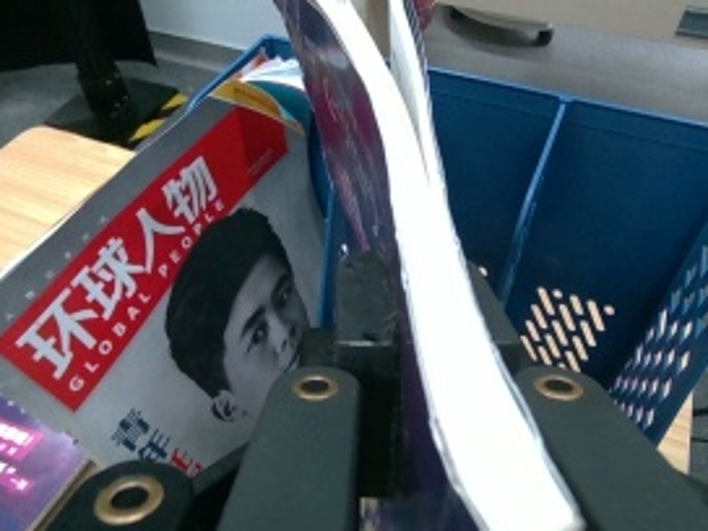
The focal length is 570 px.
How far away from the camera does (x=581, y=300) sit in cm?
35.9

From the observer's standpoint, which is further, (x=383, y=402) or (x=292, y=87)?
(x=292, y=87)

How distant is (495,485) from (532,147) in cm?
26.1

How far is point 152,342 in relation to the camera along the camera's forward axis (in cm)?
27.5

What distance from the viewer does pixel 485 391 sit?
0.061 meters

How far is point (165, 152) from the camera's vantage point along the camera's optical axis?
262 mm

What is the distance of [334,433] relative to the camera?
6.4 cm

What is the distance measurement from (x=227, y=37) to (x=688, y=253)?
5.899 ft

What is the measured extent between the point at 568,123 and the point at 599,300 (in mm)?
130

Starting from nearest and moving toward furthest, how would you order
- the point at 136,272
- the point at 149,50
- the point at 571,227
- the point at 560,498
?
the point at 560,498, the point at 136,272, the point at 571,227, the point at 149,50

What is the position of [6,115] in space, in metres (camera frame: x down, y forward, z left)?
(-0.477, 1.778, 1.106)

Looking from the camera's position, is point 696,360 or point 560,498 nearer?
point 560,498

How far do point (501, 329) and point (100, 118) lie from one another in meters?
1.889

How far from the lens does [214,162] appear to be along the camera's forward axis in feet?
0.954

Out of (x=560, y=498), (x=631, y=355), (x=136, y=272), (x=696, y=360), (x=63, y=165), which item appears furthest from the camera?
(x=63, y=165)

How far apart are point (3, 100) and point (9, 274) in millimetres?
1986

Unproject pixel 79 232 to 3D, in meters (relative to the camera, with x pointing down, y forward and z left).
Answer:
(-0.014, 0.235, 0.115)

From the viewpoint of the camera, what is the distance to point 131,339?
26.4 centimetres

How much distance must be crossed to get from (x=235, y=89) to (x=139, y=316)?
0.122 metres

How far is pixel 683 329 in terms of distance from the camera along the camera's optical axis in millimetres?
260

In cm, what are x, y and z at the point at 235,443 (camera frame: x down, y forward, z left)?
(10.5, 33.3, 7.0)

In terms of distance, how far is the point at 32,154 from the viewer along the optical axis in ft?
2.263
